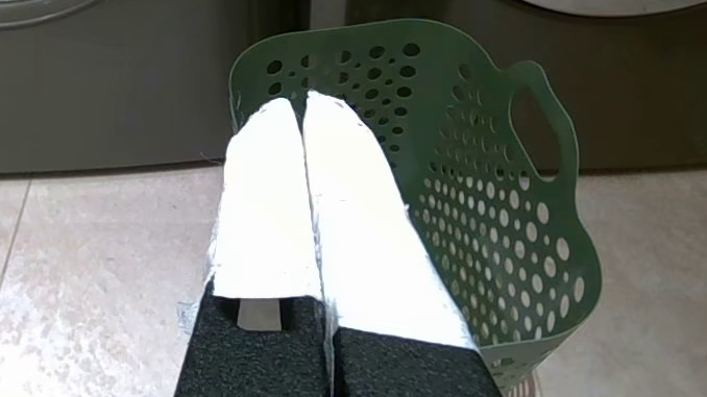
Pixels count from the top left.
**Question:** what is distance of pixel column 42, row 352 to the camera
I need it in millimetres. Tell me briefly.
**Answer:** About 801 millimetres from the camera.

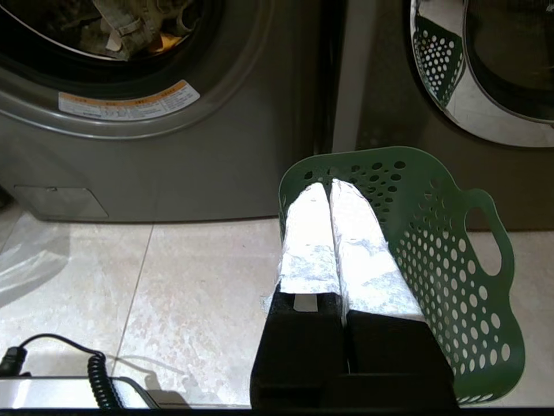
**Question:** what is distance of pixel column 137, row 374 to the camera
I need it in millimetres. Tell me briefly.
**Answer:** About 726 millimetres from the camera.

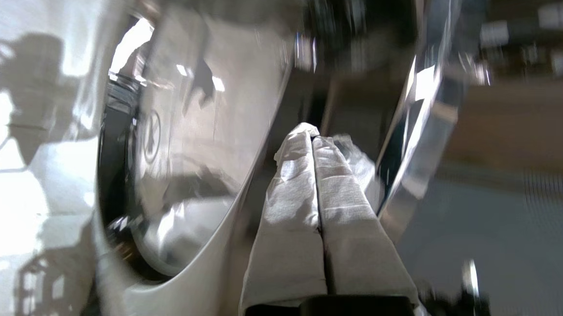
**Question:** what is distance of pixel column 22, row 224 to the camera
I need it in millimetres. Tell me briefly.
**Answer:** About 650 millimetres from the camera.

